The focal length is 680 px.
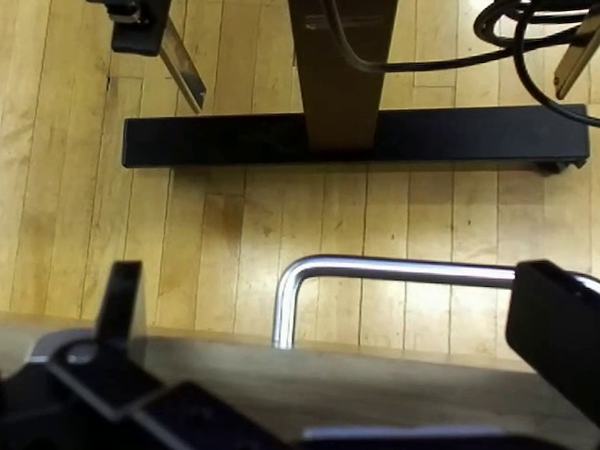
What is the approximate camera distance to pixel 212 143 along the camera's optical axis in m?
0.905

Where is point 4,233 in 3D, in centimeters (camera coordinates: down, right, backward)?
(1.3, -43.6, -95.2)

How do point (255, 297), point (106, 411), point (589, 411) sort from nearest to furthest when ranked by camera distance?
point (106, 411), point (589, 411), point (255, 297)

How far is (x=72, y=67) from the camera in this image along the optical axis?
993mm

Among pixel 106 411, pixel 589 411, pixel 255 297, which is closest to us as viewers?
pixel 106 411

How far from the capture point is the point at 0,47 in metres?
1.004

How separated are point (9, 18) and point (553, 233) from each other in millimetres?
848

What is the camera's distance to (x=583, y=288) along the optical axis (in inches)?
5.87

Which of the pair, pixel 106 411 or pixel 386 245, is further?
pixel 386 245

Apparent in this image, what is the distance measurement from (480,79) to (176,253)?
1.561 feet

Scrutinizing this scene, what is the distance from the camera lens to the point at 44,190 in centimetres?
96.2

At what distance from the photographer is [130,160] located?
0.910m

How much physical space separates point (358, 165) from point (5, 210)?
51.7 centimetres

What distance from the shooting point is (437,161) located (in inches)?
34.61

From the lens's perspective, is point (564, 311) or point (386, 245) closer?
point (564, 311)

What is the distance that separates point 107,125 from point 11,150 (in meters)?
0.154

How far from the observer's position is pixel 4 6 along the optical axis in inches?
40.00

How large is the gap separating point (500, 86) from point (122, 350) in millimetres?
912

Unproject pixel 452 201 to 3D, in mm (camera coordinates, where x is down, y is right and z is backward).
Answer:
(-32, 197, -938)

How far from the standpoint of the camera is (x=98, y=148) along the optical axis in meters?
0.969

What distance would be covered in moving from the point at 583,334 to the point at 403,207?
31.65 inches

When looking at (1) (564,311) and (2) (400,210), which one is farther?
(2) (400,210)

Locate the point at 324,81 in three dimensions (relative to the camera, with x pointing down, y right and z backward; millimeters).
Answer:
(-135, 21, -643)
